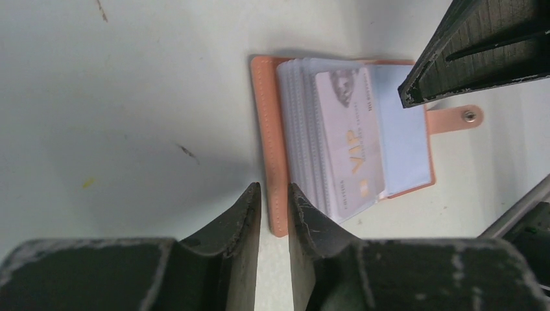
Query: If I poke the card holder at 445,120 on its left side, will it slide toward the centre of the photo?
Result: no
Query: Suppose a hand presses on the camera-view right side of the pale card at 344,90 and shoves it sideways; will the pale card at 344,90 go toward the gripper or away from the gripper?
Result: toward the gripper
